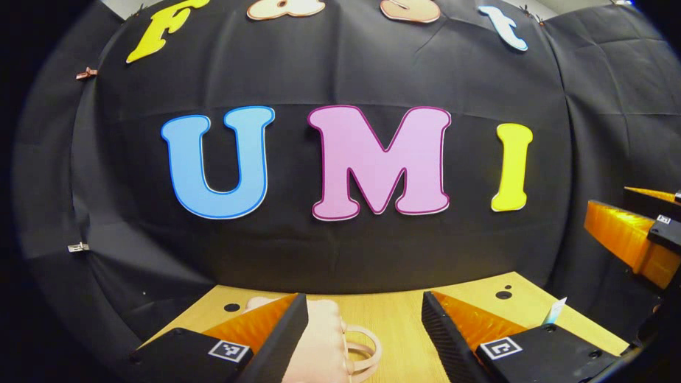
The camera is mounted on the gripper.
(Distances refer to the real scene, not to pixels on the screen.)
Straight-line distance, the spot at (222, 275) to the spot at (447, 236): 73.8 cm.
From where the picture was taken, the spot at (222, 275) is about 69.3 cm away.
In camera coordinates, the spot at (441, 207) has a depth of 57.9 cm.
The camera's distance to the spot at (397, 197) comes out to 58.8 cm.
